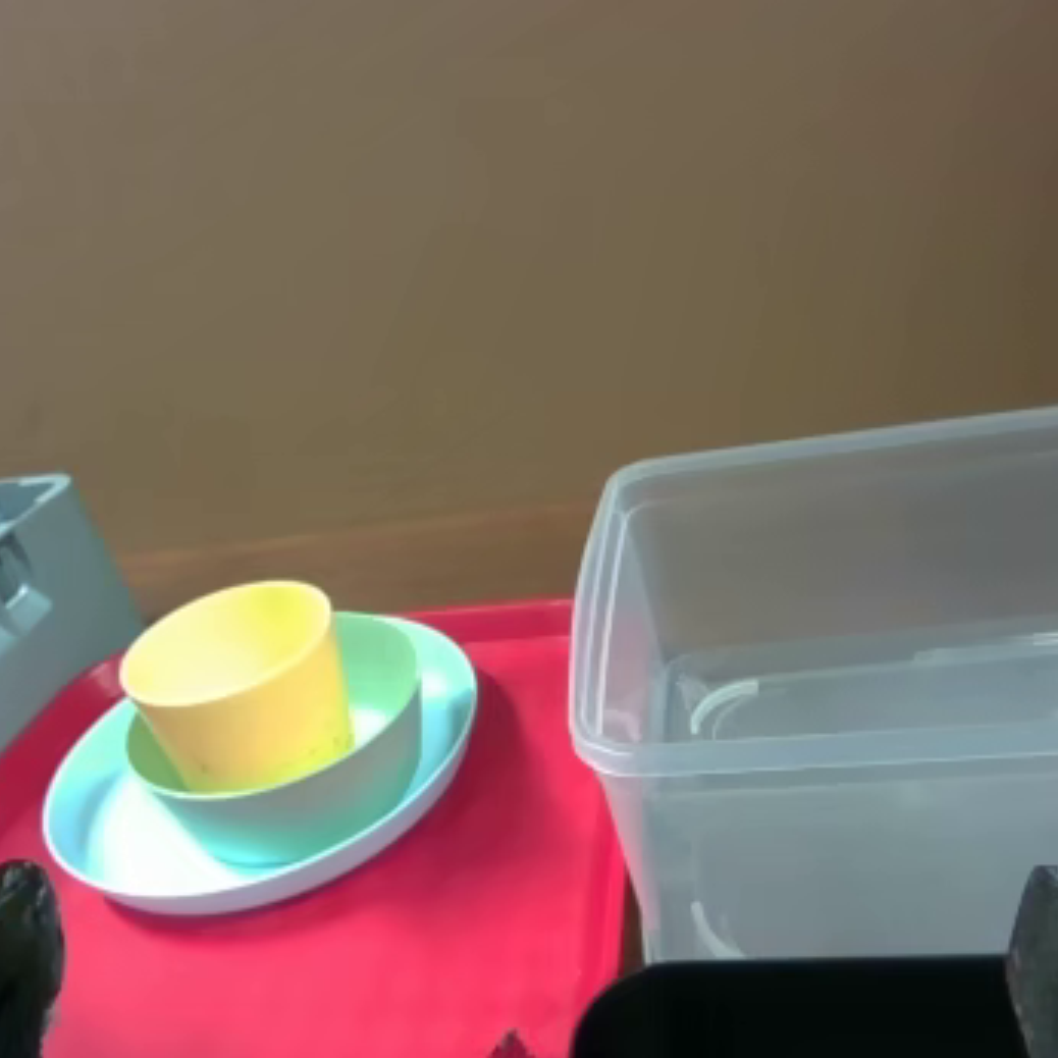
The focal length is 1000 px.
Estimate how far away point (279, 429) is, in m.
0.647
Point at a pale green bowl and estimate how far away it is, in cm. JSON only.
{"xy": [288, 821], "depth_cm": 34.6}
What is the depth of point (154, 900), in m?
0.346
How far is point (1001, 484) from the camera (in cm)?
37.6
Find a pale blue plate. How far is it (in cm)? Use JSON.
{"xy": [126, 851], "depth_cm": 39.3}
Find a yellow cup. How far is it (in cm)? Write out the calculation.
Location: (233, 686)
Endpoints: (144, 713), (340, 664)
Apparent span = √((340 − 144)² + (713 − 664)²) = 202 px
True span ≈ 6.5 cm
Depth = focal length × true span ÷ apparent span = 1000 × 6.5 ÷ 202 = 32.2 cm
